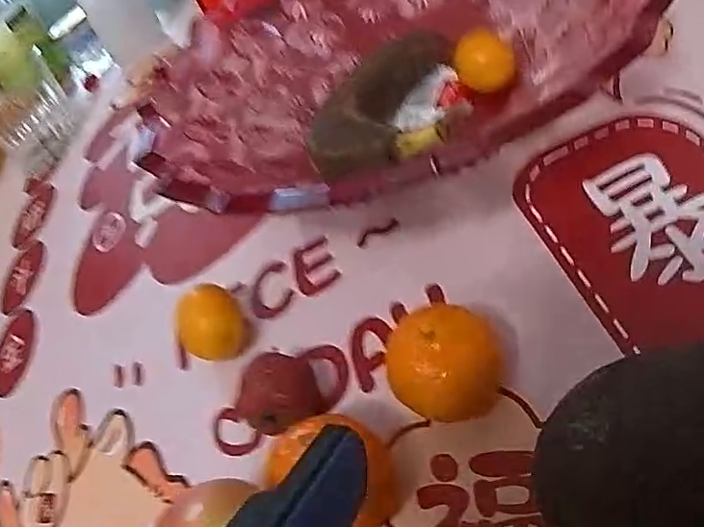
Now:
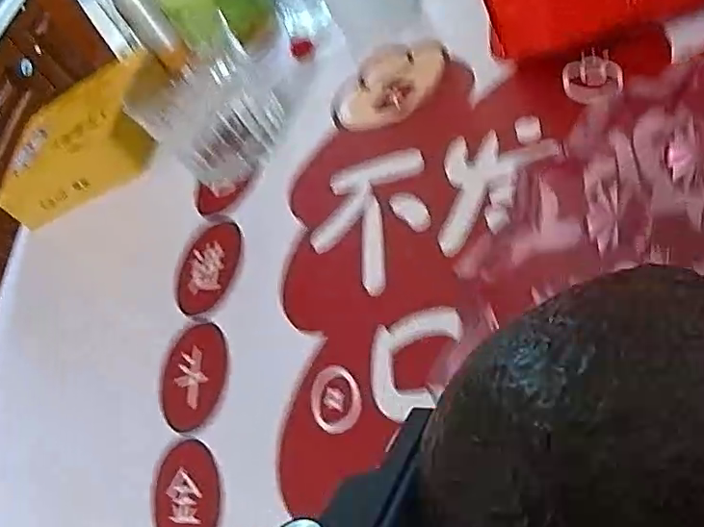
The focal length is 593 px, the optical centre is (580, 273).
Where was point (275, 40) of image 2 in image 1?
[73, 85]
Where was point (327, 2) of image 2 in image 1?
[106, 47]
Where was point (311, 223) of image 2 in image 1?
[98, 159]
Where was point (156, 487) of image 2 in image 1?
out of view
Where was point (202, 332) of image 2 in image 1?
[29, 249]
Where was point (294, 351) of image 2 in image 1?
[86, 223]
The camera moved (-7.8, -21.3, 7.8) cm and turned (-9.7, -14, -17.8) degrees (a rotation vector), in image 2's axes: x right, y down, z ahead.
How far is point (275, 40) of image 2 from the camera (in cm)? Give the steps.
Same point in image 1: (73, 85)
Lens distortion: too large to triangulate
Depth by eye ≈ 37.7 cm
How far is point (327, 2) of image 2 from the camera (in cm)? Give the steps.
Same point in image 1: (106, 47)
Lens distortion: too large to triangulate
Depth by eye ≈ 33.6 cm
